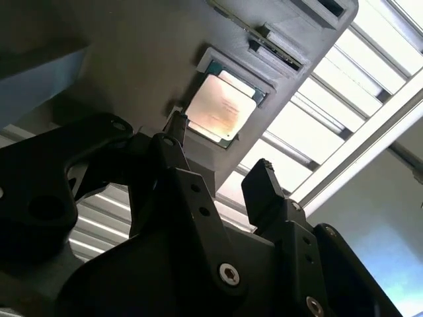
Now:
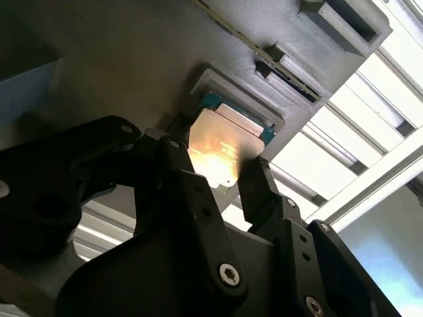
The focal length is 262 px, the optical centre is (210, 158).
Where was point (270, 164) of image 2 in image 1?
[267, 132]
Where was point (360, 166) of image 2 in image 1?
[347, 132]
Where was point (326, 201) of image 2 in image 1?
[319, 165]
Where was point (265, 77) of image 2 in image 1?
[256, 51]
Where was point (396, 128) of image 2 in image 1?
[375, 96]
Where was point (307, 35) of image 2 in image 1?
[290, 16]
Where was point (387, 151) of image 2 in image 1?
[369, 117]
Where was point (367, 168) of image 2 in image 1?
[352, 133]
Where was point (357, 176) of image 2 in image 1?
[345, 140]
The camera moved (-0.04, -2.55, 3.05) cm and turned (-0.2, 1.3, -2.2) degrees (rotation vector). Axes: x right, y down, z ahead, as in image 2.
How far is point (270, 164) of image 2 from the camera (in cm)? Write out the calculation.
Match in image 1: (267, 132)
Lens distortion: small
Without the rotation = (267, 132) rotated by (0.2, -1.3, 2.2) degrees = (262, 133)
Disparity in y = 133 − 164 = -31 px
Pixels from centre = 133 − 158 = -25 px
Depth = (focal length × move down − pixels from centre × move ahead) ÷ disparity = (262 × (-2.55) − (-25) × 3.05) ÷ (-31) = (-668.1 − (-76.25)) ÷ (-31) = -591.85 ÷ (-31) = 19.1 cm
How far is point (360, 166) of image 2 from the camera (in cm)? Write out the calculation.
Match in image 1: (347, 132)
Lens distortion: small
Without the rotation = (347, 132) rotated by (0.2, -1.3, 2.2) degrees = (340, 136)
Disparity in y = 136 − 166 = -30 px
Pixels from centre = 136 − 158 = -22 px
Depth = (focal length × move down − pixels from centre × move ahead) ÷ disparity = (262 × (-2.55) − (-22) × 3.05) ÷ (-30) = (-668.1 − (-67.1)) ÷ (-30) = -601 ÷ (-30) = 20.0 cm
